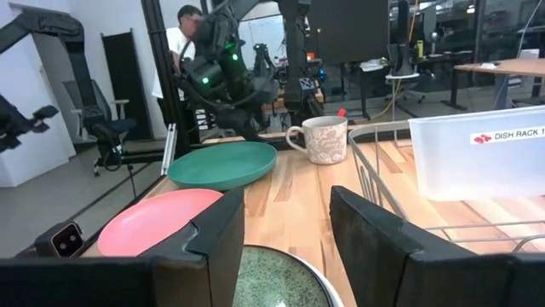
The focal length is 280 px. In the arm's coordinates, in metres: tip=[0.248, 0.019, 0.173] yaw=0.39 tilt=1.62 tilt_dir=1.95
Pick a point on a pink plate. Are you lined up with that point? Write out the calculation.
Pink plate: at (156, 217)
Spot straight below the gripper: below the picture
Offset right in the picture ≈ -0.229 m
Offset up in the picture ≈ 0.321 m
Picture right, in the arm's axes = (cos(yaw), sin(yaw)) = (cos(0.39), sin(0.39)) = (0.925, 0.380)
Picture up, in the arm's axes = (-sin(yaw), cos(yaw)) = (-0.380, 0.925)
Move = offset right × picture right + offset up × picture up = -0.229 × (0.925, 0.380) + 0.321 × (-0.380, 0.925) = (-0.334, 0.210) m
Goal = tip + move = (0.248, 0.019) + (-0.334, 0.210) = (-0.086, 0.229) m
Length of the move = √((-0.334)² + 0.210²) = 0.395 m
Lined up (within 0.02 m)? 0.395 ≥ 0.02, so no
